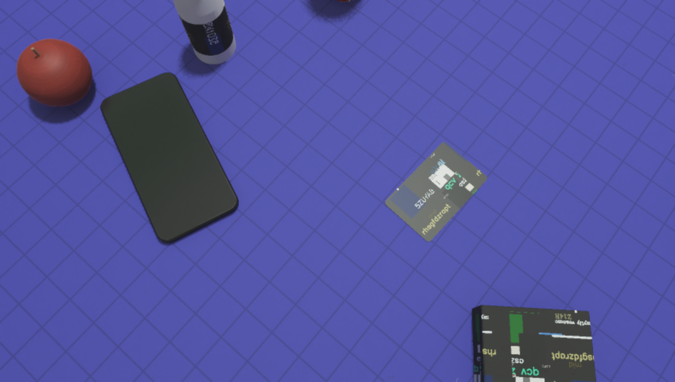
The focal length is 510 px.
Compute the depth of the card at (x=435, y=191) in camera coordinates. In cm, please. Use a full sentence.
In camera coordinates, the card at (x=435, y=191) has a depth of 46.4 cm.
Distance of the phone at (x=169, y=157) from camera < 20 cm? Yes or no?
no
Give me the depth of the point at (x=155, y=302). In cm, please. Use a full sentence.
The estimated depth of the point at (x=155, y=302) from the camera is 42.9 cm.
